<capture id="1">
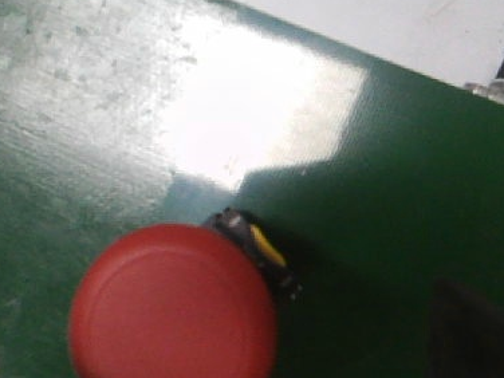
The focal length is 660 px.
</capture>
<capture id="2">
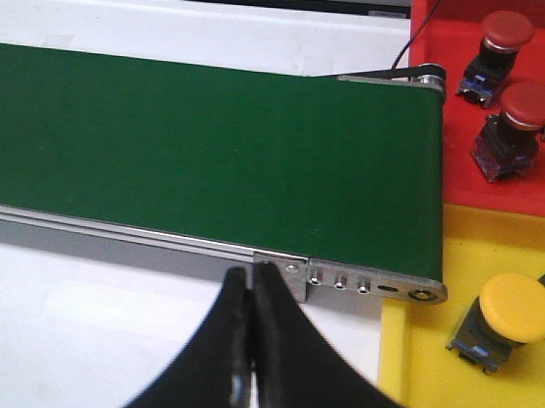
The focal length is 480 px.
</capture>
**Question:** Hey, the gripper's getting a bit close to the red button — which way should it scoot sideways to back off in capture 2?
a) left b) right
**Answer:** a) left

